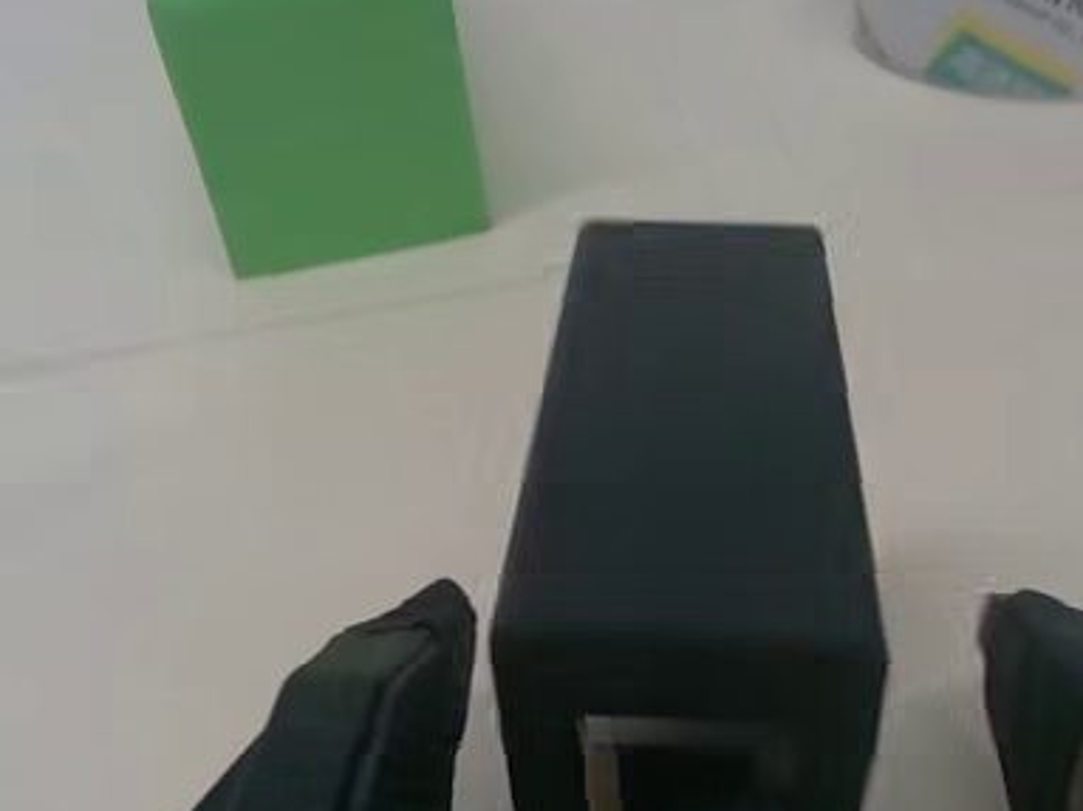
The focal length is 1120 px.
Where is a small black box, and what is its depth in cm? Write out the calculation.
Position in the image: (685, 642)
Opposite edges: (496, 679), (883, 679)
Apparent span = 883 - 496 = 387 px
True span ≈ 2.3 cm
Depth = focal length · true span / apparent span = 1120 · 2.3 / 387 = 6.7 cm
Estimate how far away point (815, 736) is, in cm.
6.9
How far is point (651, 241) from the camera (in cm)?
10.5
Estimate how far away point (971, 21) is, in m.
0.235
